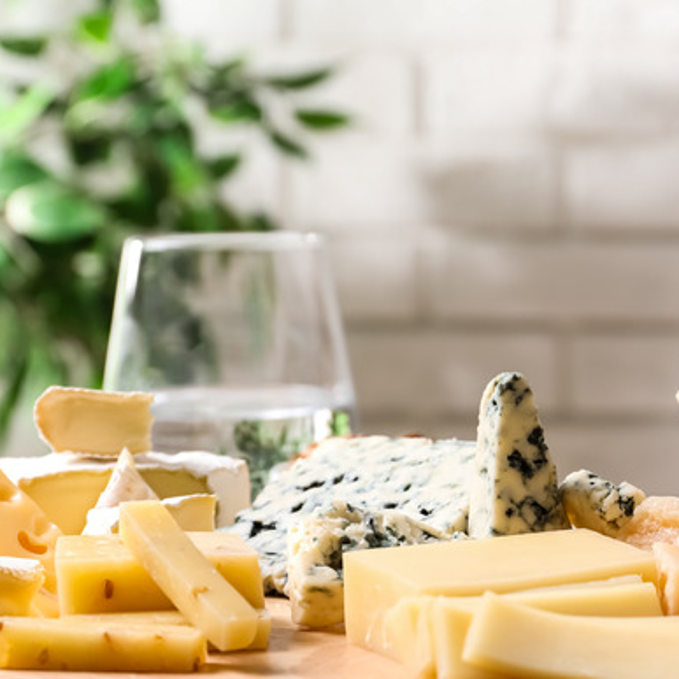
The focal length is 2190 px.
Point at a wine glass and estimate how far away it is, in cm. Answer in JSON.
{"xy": [234, 344], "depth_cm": 96.1}
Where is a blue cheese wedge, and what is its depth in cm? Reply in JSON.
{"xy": [350, 499], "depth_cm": 82.1}
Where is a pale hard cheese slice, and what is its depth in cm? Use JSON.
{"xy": [476, 572], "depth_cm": 67.0}
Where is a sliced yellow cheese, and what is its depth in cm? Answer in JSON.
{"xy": [620, 655], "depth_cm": 61.3}
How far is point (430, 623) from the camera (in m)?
0.624
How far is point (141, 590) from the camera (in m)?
0.693
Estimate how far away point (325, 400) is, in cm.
97.7
